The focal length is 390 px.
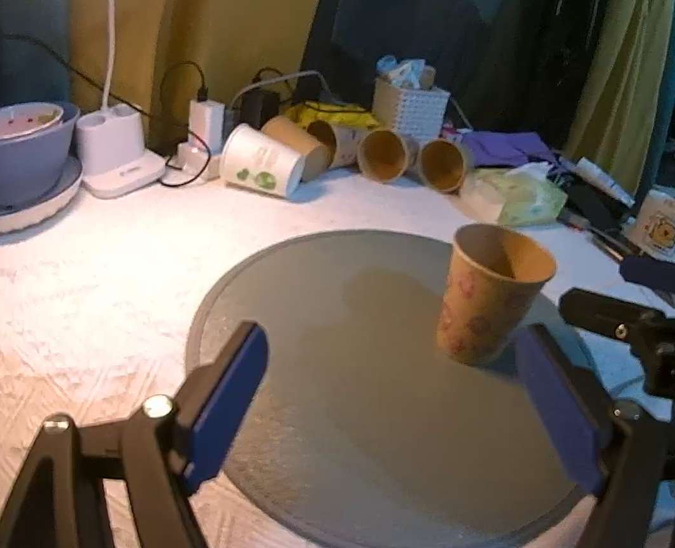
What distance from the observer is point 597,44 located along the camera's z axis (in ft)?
2.79

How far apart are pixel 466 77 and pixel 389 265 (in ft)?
2.72

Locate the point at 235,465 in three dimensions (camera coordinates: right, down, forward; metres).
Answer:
(-0.058, 0.105, 0.191)

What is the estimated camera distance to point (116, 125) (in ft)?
1.28

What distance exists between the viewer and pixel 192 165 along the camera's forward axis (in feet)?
1.52

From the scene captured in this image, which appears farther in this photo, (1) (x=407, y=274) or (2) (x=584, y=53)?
(2) (x=584, y=53)

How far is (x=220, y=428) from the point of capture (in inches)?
3.48

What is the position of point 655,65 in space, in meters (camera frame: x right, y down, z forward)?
(1.001, -0.645, 0.799)

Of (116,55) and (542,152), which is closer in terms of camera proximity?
(116,55)

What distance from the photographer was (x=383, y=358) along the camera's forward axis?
27.3cm

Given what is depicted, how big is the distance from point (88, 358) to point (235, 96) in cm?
39.1

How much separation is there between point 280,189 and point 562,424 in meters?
0.40

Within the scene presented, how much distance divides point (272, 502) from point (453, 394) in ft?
0.47

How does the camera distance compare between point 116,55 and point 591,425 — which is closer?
point 591,425

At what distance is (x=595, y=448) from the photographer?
64 millimetres

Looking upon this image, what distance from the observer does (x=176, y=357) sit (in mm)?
246

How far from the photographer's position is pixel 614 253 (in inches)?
17.38

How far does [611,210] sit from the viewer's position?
52.9 centimetres

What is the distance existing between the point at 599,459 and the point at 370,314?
0.25m

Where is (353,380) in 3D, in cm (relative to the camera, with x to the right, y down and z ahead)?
(1.0, 7.1, 25.4)

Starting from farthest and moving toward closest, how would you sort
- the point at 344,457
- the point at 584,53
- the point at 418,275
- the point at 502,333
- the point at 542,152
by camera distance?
the point at 584,53
the point at 542,152
the point at 418,275
the point at 502,333
the point at 344,457

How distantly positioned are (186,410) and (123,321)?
21.5 centimetres

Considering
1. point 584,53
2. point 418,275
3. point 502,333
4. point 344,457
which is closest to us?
point 344,457
